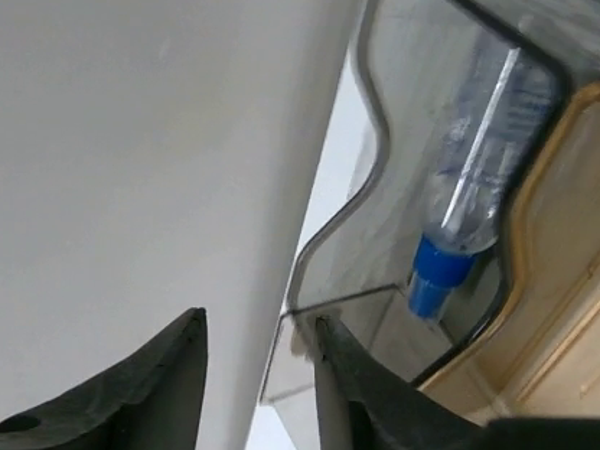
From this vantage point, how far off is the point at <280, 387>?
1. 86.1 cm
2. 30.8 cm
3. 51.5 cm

2.

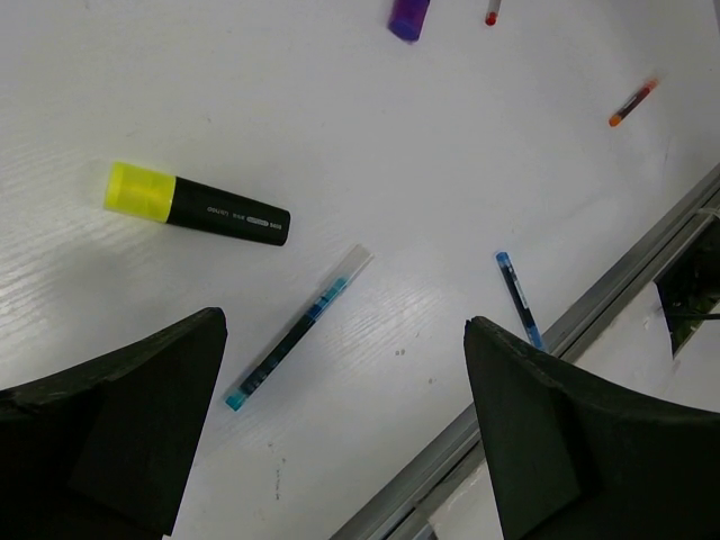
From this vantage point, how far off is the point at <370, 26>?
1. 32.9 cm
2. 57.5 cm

1.

